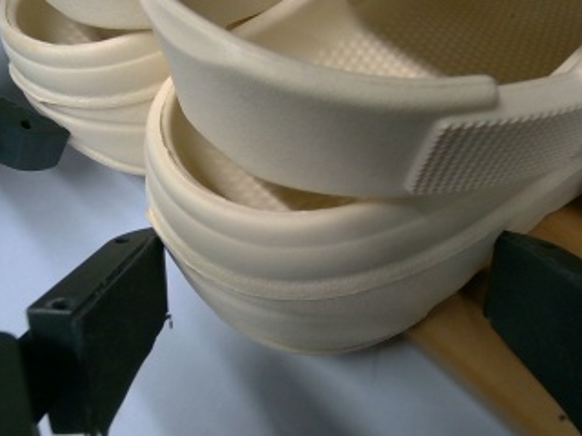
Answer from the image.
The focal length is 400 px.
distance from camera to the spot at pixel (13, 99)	20cm
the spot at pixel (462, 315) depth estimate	12cm
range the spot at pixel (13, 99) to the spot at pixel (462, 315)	23cm
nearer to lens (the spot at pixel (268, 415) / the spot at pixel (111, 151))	the spot at pixel (268, 415)
